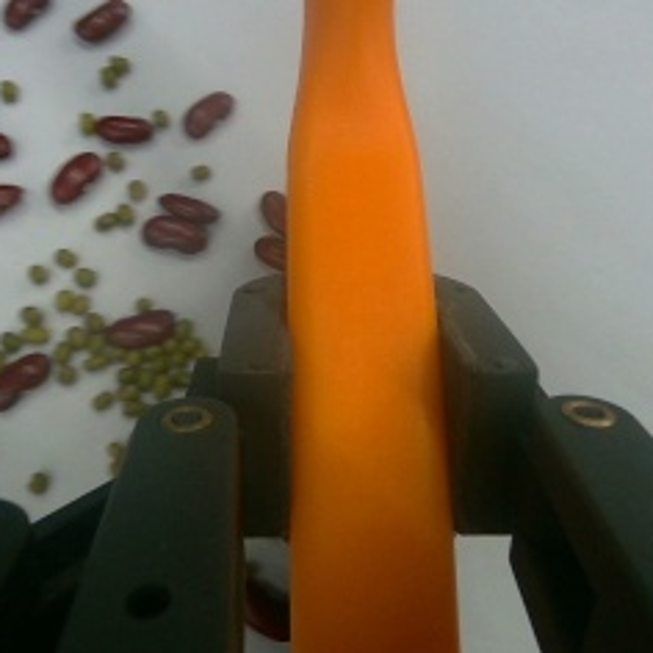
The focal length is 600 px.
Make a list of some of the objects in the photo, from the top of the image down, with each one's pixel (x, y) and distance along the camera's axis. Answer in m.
1. red kidney bean: [208, 112], 0.164 m
2. red kidney bean: [81, 172], 0.150 m
3. red kidney bean: [184, 206], 0.154 m
4. red kidney bean: [186, 236], 0.152 m
5. red kidney bean: [269, 250], 0.158 m
6. red kidney bean: [150, 327], 0.144 m

